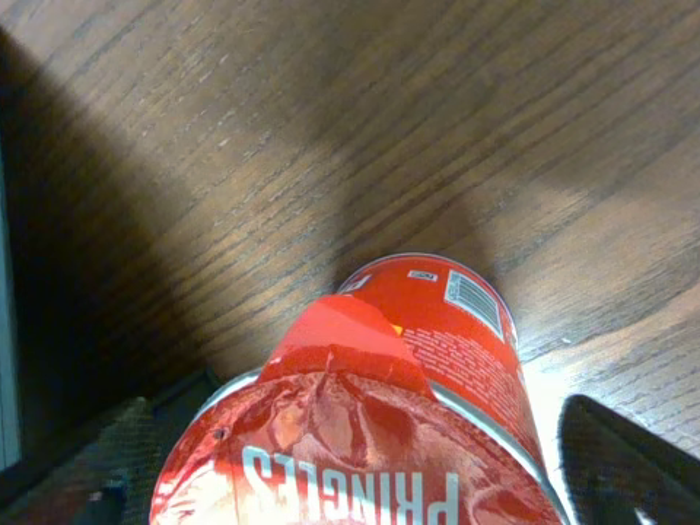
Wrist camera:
The distance between the camera and the spot at column 525, row 114 comes out to 5.8 inches.
Going straight from the spot at column 180, row 63 to the spot at column 457, row 290 covers 5.2 inches.
In camera coordinates, the spot at column 180, row 63 has a depth of 6.8 inches.
The distance between the camera and the spot at column 613, row 500 comes out to 2.9 inches.
